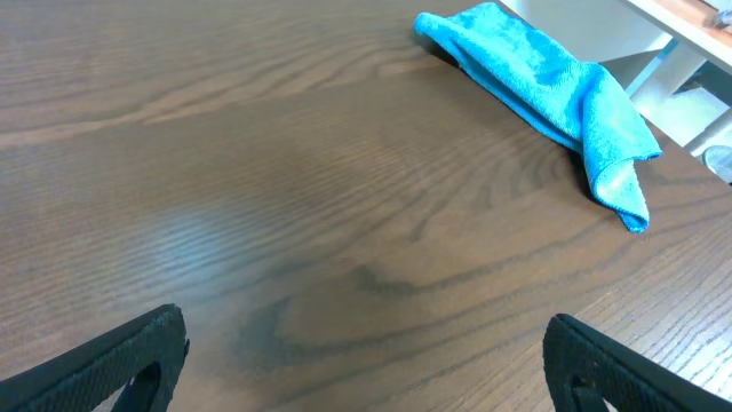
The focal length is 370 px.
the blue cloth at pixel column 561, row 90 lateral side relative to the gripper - right
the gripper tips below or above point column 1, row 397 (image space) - above
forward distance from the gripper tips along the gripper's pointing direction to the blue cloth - 0.312 meters
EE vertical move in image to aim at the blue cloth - up
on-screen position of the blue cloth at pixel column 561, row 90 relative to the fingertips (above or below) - above
